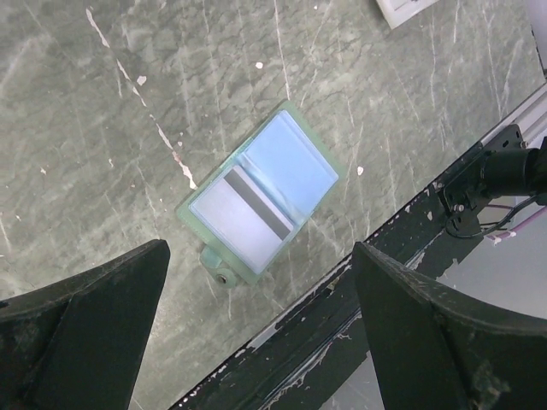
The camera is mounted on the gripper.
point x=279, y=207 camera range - 0.33m
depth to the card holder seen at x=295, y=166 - 0.33m
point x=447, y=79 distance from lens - 0.45m
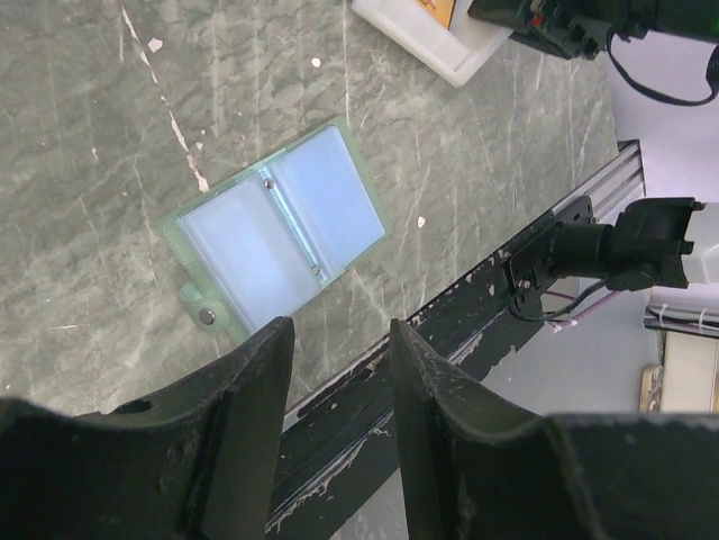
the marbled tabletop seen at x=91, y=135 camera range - 0.24m
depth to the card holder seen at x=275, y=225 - 0.30m
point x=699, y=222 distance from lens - 0.40m
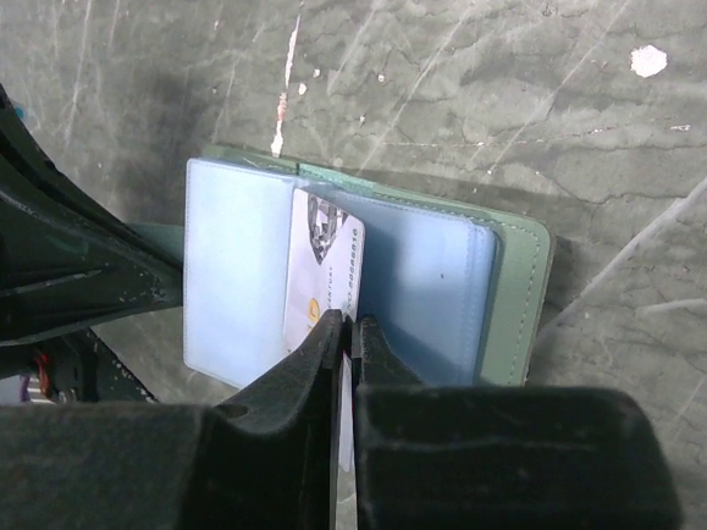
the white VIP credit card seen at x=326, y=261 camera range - 0.16m
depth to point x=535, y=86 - 0.12m
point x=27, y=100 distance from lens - 0.35m
